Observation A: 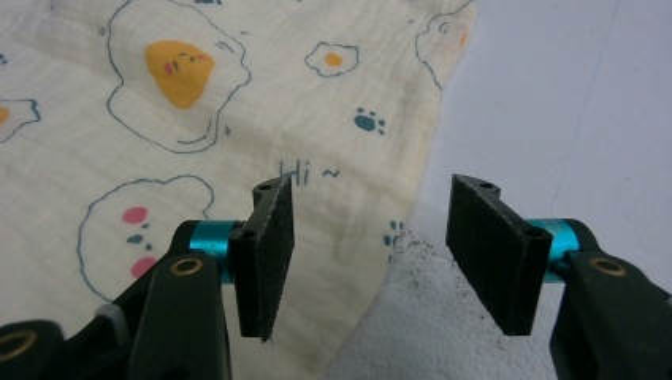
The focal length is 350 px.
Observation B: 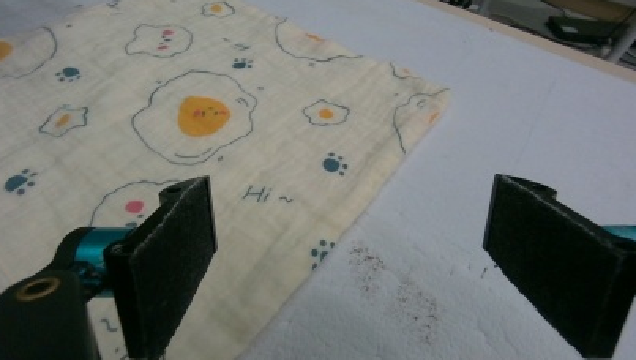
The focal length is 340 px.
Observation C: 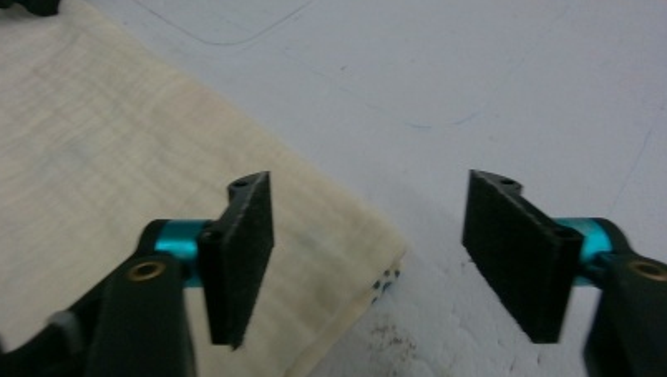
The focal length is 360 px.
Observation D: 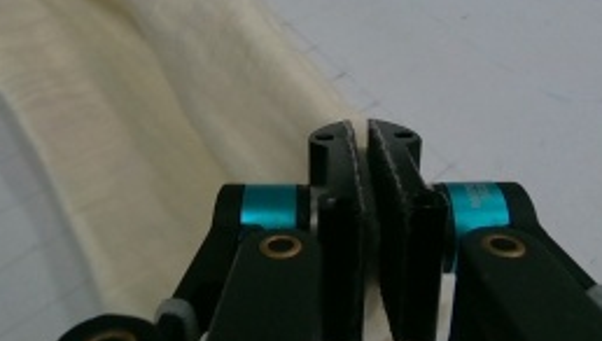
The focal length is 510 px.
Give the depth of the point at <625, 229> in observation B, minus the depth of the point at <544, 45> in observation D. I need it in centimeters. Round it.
-15 cm

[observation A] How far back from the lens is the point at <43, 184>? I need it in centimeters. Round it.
14 cm

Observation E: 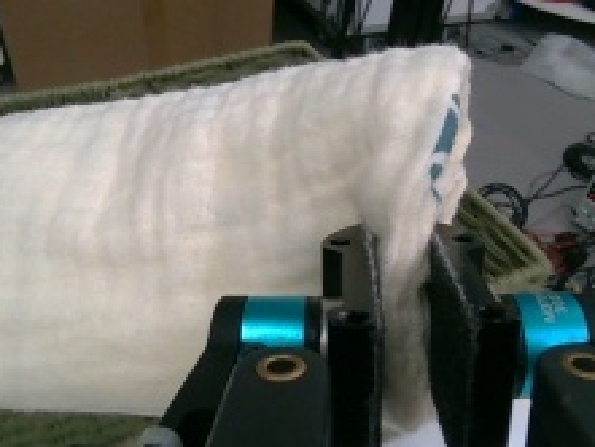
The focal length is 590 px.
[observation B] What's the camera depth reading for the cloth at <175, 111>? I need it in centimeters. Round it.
22 cm

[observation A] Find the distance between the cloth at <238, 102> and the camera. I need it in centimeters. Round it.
17 cm

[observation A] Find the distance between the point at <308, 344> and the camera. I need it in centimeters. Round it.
11 cm

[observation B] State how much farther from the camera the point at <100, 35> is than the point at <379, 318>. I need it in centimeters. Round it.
12 cm

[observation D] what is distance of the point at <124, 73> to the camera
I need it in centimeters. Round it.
20 cm

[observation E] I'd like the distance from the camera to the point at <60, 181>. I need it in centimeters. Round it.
14 cm

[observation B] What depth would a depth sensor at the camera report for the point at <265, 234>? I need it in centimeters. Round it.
17 cm

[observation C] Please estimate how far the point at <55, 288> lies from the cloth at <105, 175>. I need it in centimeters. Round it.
5 cm

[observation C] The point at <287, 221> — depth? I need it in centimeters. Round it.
14 cm

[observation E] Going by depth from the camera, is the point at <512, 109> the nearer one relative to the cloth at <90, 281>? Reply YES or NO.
NO

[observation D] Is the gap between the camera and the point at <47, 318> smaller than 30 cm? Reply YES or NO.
YES

